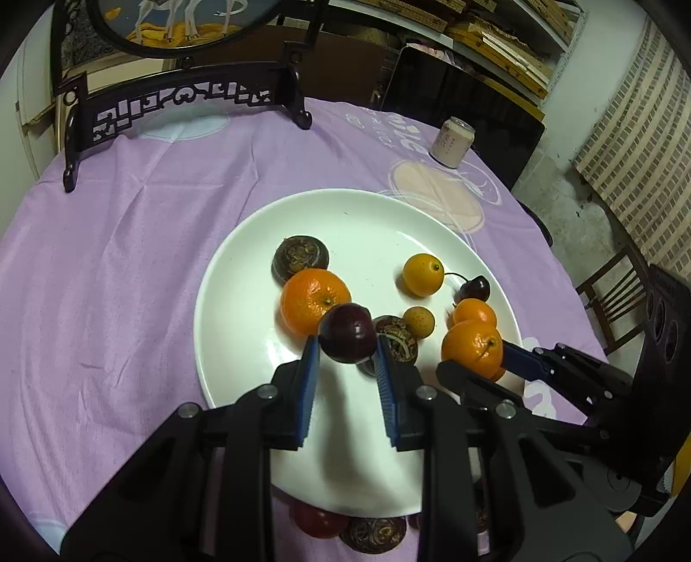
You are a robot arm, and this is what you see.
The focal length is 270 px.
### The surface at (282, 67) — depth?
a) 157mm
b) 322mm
b) 322mm

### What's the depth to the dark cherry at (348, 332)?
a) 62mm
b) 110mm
b) 110mm

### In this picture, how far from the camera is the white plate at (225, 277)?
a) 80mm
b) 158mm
b) 158mm

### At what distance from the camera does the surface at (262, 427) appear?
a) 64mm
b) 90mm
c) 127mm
a) 64mm

